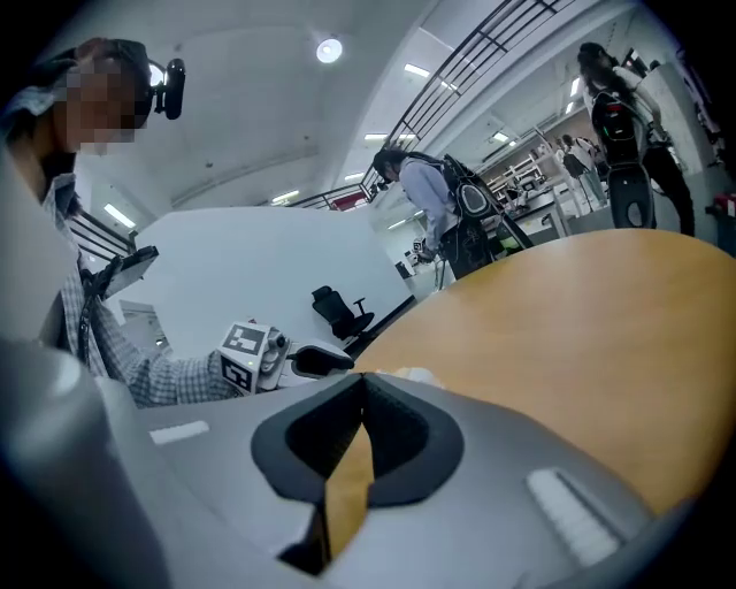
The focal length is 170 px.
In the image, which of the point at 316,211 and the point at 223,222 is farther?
the point at 316,211

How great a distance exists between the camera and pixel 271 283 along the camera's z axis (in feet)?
6.824

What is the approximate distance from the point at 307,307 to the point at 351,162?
4.809 meters

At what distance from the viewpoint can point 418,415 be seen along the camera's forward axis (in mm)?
61

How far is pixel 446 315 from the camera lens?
483mm

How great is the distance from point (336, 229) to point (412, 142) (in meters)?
2.507

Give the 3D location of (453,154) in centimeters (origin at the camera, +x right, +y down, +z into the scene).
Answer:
(158.1, -251.7, 257.5)

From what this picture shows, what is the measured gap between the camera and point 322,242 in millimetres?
2523

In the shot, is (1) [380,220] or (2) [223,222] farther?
(1) [380,220]

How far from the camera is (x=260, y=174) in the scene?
377.3 cm

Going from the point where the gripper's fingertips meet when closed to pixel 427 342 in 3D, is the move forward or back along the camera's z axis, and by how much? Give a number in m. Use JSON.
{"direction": "forward", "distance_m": 0.315}

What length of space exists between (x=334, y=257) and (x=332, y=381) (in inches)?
101.03

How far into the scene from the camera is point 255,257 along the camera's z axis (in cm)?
205.3

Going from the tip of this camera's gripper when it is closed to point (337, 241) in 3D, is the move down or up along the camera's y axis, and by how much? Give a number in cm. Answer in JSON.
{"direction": "up", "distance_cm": 81.1}

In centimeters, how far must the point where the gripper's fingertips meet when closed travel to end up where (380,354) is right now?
43.5

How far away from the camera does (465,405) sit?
0.064m

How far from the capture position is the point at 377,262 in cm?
286.0

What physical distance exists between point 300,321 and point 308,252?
0.979 meters

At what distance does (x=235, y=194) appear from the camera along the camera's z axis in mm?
3837

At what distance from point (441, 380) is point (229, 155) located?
5362 mm

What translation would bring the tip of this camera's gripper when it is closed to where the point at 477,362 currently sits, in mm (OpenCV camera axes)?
(193, 73, 150)

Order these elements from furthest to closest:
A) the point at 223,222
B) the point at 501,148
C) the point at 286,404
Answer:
1. the point at 501,148
2. the point at 223,222
3. the point at 286,404

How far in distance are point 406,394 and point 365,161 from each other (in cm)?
630.2

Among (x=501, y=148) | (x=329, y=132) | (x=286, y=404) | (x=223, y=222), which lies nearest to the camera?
(x=286, y=404)

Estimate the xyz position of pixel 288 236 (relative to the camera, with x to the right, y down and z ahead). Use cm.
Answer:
(-115.8, -76.3, 230.9)

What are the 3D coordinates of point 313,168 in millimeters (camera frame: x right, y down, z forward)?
(-1666, -3637, 4483)
